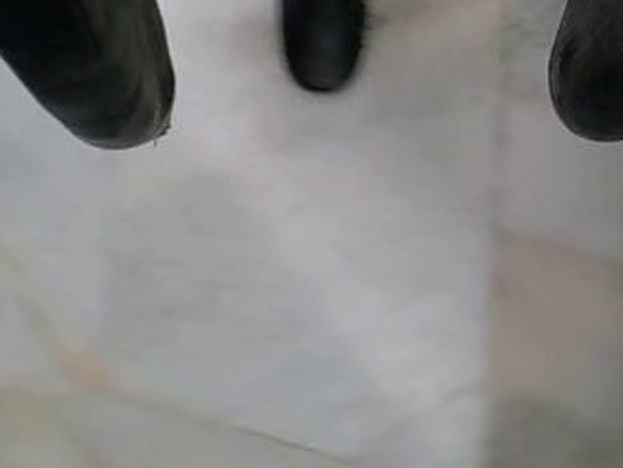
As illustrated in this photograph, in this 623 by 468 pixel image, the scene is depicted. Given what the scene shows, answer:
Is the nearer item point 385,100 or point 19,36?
point 19,36

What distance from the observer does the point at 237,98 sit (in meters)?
0.607

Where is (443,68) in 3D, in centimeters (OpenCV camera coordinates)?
(11.0, -13.7, 60.9)

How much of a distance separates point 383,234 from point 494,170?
0.107 meters

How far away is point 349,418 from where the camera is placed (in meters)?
0.633

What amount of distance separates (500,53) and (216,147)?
9.71 inches

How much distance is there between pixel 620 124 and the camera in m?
0.095

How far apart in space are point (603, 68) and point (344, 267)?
0.536 metres

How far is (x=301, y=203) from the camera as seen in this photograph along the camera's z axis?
616 mm

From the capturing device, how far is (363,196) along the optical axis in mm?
616

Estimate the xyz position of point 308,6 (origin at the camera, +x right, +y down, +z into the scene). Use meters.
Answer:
(-0.002, -0.174, 0.564)

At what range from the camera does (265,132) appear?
2.001ft

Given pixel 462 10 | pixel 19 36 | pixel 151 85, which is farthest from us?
pixel 462 10

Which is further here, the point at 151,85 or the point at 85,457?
the point at 85,457

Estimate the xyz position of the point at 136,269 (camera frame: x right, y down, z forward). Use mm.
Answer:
(-141, 27, 621)

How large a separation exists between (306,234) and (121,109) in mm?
528

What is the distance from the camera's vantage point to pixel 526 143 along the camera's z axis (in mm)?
615

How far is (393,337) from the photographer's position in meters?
0.627

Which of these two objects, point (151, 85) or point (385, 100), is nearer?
point (151, 85)

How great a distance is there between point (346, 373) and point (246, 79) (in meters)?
0.253

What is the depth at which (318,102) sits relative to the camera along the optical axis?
23.94 inches

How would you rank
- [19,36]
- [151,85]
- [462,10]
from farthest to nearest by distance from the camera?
[462,10], [151,85], [19,36]

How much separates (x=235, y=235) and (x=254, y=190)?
0.130 feet
